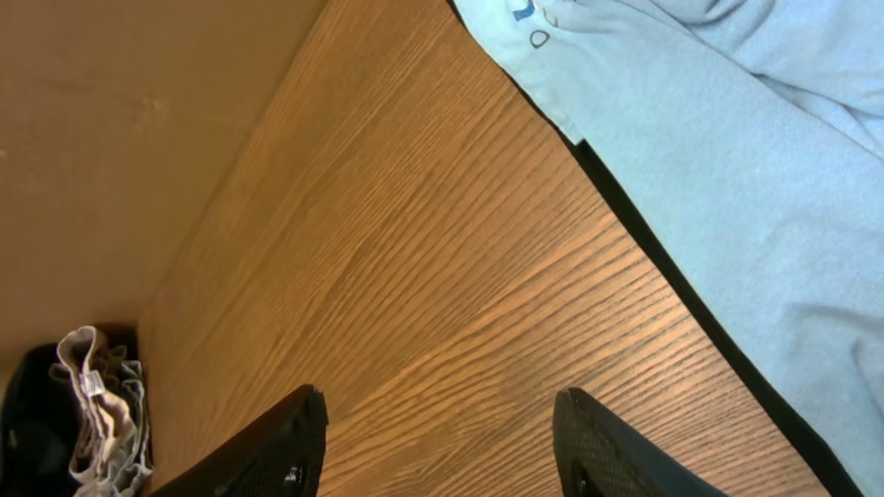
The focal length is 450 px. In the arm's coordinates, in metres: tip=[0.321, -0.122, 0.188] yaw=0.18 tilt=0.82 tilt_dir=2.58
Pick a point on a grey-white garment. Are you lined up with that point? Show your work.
Grey-white garment: pixel (720, 94)
Spot straight below the gripper: (657, 334)
Offset right in the picture ≈ 0.037 m
Offset up in the picture ≈ 0.120 m
Picture right, in the arm's axes = (cos(yaw), sin(yaw)) = (cos(0.18), sin(0.18)) = (0.984, 0.179)
Picture up, in the arm's axes = (-sin(yaw), cos(yaw)) = (-0.179, 0.984)
Move = offset right × picture right + offset up × picture up = 0.037 × (0.984, 0.179) + 0.120 × (-0.179, 0.984) = (0.015, 0.125) m
New position = tip + move = (0.321, -0.122) + (0.015, 0.125) = (0.336, 0.003) m
Length of the move = √(0.015² + 0.125²) = 0.126 m
Lined up (within 0.02 m)? 0.126 ≥ 0.02, so no
